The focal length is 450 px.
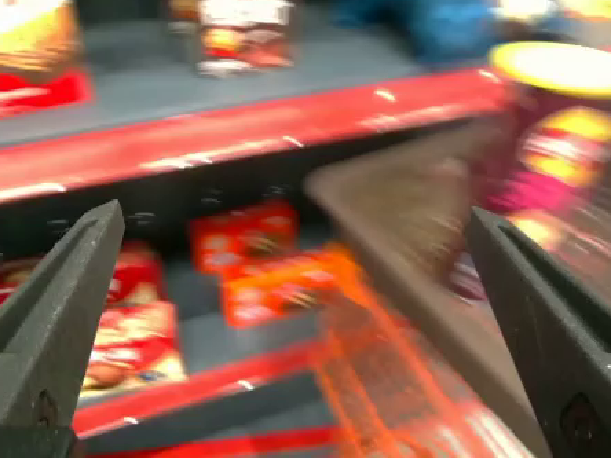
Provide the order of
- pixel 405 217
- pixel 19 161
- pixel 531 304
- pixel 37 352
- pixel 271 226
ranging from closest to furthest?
pixel 37 352
pixel 531 304
pixel 19 161
pixel 405 217
pixel 271 226

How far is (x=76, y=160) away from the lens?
1.182ft

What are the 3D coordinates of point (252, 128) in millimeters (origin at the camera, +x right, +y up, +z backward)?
(-50, 93, -414)

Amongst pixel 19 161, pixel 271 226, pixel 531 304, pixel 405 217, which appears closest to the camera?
pixel 531 304

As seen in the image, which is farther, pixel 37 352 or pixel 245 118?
pixel 245 118

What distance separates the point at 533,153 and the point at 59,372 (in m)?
0.317

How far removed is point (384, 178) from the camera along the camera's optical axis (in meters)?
0.461

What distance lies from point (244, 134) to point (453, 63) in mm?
217

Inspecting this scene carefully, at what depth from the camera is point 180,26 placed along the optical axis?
50.2cm

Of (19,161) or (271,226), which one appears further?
(271,226)

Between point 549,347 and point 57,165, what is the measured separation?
375 mm

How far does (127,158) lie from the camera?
37.7cm

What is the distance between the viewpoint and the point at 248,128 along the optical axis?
412 millimetres

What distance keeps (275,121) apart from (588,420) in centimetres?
37.4

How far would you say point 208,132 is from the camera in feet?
1.305

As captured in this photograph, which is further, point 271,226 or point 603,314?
point 271,226

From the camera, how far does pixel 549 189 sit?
326 mm

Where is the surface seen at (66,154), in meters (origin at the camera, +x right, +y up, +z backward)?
(-0.198, 0.062, -0.357)

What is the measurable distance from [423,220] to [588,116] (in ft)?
0.701

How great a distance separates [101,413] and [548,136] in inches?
23.57

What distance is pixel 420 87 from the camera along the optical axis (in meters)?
0.457

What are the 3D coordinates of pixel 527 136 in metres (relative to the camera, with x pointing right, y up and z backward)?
(0.145, 0.061, -0.309)

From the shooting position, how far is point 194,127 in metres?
0.391
